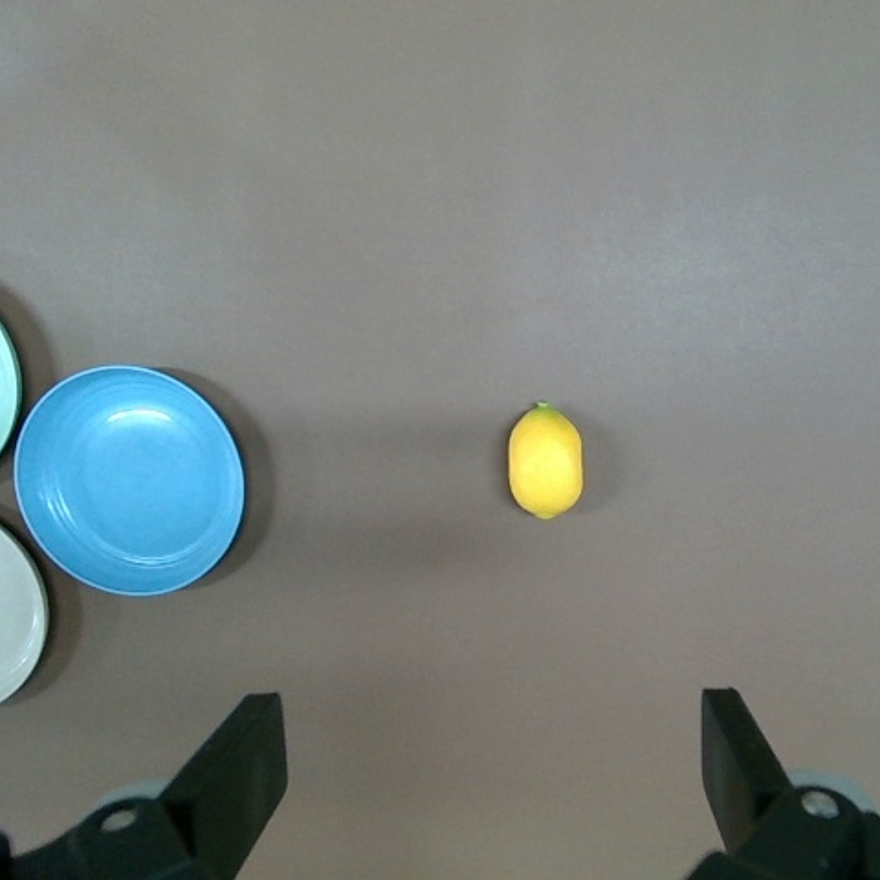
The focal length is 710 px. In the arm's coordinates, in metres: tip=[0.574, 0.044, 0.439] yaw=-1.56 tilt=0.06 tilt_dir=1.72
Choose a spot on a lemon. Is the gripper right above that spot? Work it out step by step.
Lemon: at (543, 440)
Where the gripper would land: (552, 460)
Error right in the picture ≈ -0.007 m
Error up in the picture ≈ 0.014 m
Picture right, in the arm's axes = (cos(yaw), sin(yaw)) = (cos(-1.56), sin(-1.56)) = (0.011, -1.000)
Picture up, in the arm's axes = (-sin(yaw), cos(yaw)) = (1.000, 0.011)
Move = error right × picture right + error up × picture up = -0.007 × (0.011, -1.000) + 0.014 × (1.000, 0.011) = (0.014, 0.007) m
Target = tip + move = (0.574, 0.044) + (0.014, 0.007) = (0.588, 0.051) m
Length of the move = √(0.014² + 0.007²) = 0.016 m
Lined up (within 0.02 m)? 0.016 < 0.02, so yes
